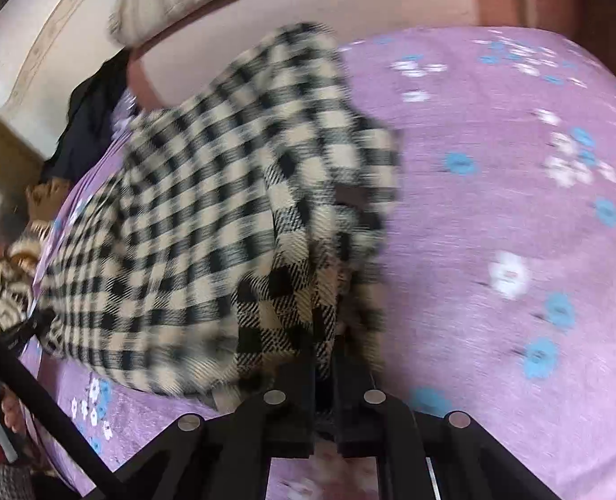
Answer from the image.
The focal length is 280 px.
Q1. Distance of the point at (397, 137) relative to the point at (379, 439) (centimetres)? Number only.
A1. 21.7

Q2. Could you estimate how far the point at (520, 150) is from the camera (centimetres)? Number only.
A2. 15.9

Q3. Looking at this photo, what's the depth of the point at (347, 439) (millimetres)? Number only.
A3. 61

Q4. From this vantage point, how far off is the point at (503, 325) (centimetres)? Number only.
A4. 12.1

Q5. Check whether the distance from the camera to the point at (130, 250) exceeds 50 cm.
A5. no

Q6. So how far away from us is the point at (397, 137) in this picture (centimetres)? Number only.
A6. 21.0

